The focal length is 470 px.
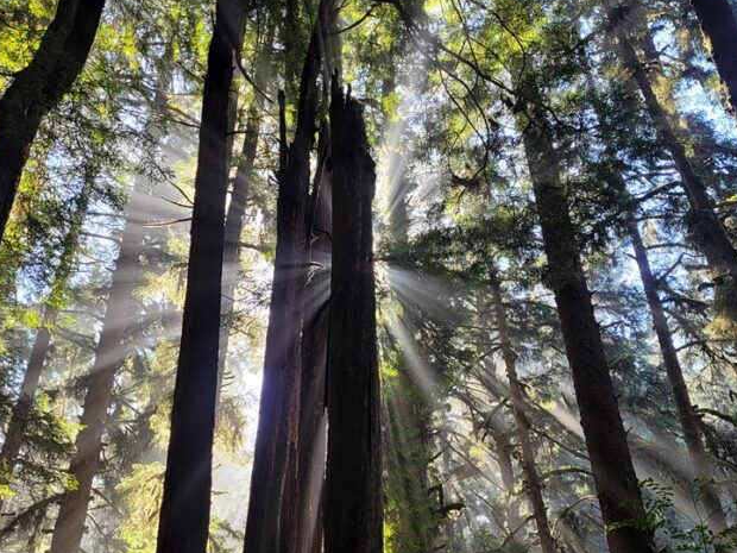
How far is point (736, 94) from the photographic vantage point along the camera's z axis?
5.32m

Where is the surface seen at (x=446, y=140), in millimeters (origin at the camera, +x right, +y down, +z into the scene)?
(1242, -2164, 7603)

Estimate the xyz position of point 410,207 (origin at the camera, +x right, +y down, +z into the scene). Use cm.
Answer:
(119, -194, 1339)

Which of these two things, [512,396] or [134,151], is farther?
[512,396]

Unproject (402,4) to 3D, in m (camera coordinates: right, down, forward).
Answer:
(0.42, -3.41, 5.97)

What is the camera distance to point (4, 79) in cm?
550

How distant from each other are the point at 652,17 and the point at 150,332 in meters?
13.8

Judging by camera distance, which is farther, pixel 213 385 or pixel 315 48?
pixel 315 48

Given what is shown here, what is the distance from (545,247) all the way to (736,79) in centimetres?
268

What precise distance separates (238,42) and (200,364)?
132 inches

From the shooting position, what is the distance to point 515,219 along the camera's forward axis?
6506 mm

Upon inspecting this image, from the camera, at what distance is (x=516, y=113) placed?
5876 mm

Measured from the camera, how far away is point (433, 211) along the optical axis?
8426 mm

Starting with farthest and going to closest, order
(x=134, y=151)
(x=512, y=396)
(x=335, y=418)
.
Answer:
(x=512, y=396), (x=134, y=151), (x=335, y=418)

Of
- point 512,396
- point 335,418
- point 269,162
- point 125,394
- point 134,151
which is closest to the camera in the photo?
point 335,418

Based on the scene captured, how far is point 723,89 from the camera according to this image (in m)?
5.64

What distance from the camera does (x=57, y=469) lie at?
613 centimetres

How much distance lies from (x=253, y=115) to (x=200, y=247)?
13.5ft

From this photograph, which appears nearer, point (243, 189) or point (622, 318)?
point (243, 189)

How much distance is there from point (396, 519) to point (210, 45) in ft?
24.0

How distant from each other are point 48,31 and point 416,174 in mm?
6572

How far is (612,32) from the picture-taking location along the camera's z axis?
10.1 metres

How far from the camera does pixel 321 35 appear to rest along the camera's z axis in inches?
200
